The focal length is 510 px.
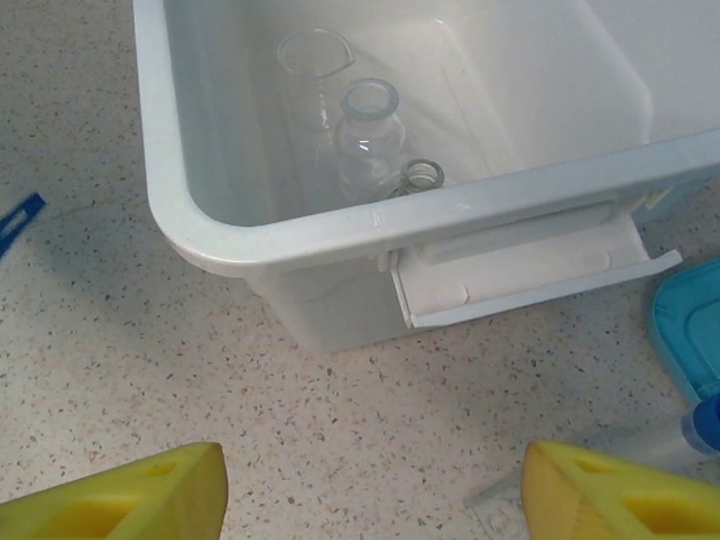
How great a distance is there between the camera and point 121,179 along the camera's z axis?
37.9 centimetres

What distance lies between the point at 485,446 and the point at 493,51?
286 millimetres

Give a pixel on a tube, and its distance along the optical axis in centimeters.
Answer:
[716,432], 13.3 centimeters

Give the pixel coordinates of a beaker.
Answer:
(315, 58)

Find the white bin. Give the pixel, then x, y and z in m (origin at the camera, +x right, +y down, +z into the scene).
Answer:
(338, 227), at (-0.006, -0.013, 0.153)

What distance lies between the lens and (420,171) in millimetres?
265

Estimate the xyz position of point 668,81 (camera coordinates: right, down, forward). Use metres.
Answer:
(0.139, -0.085, 0.228)

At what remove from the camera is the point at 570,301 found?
0.326 m

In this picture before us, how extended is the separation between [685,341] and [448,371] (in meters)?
0.147

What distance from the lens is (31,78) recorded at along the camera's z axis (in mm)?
431

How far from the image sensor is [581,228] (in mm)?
184

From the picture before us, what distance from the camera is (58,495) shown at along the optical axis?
0.229 ft

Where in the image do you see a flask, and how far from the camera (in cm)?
(368, 123), 30.5 cm

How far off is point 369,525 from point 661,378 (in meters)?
0.192

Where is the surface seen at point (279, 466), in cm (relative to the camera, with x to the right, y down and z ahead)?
(-4.5, 11.0, 28.3)

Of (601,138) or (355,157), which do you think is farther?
(355,157)

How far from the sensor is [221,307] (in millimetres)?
329

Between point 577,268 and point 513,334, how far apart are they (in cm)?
14.8

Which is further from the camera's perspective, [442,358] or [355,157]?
[355,157]

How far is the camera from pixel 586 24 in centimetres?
27.5
